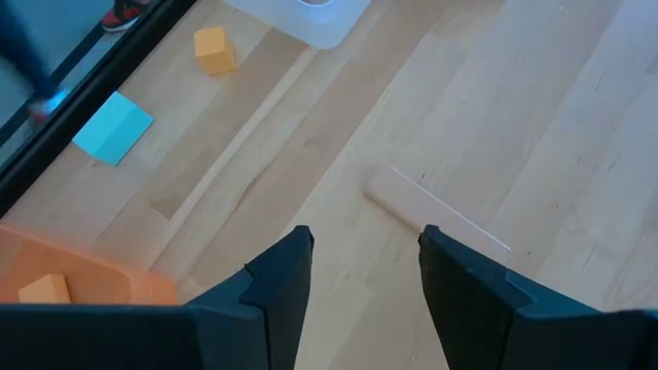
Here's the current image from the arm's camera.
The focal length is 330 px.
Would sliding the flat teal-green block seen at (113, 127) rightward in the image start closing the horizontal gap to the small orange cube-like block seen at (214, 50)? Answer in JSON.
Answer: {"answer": "yes"}
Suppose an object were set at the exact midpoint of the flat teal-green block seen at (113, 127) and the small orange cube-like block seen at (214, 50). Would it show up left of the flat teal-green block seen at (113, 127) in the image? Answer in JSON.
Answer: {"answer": "no"}
